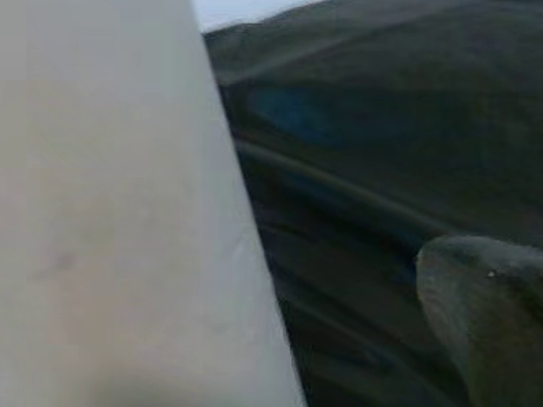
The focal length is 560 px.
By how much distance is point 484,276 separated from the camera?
0.084m

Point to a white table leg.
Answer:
[79,249]

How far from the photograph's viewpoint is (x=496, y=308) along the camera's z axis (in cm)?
8.0

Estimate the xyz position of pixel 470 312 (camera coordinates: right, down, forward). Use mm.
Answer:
(29, 16, 85)

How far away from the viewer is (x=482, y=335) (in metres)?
0.082

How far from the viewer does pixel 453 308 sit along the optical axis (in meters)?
0.089

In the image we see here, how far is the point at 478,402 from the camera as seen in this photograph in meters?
0.085

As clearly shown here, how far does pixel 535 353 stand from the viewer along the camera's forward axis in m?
0.074

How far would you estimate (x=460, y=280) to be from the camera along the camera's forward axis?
89 millimetres

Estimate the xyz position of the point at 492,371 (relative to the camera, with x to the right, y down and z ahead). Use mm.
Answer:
(30, 23, 80)

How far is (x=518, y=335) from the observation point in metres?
0.076
